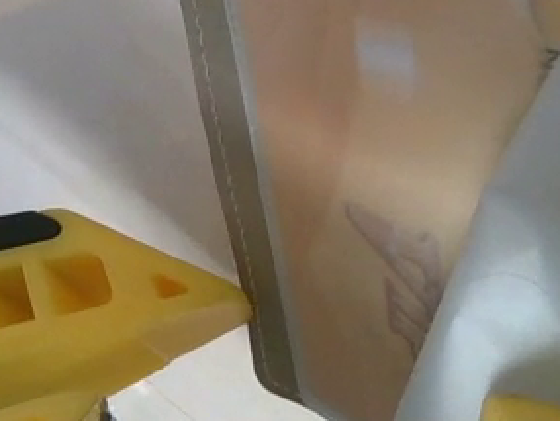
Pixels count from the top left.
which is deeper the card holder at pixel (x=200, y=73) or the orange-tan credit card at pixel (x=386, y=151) the card holder
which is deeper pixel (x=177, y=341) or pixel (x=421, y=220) pixel (x=177, y=341)
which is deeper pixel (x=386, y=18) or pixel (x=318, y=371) pixel (x=318, y=371)
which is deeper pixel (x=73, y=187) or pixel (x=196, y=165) pixel (x=73, y=187)
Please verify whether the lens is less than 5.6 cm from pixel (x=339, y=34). nope
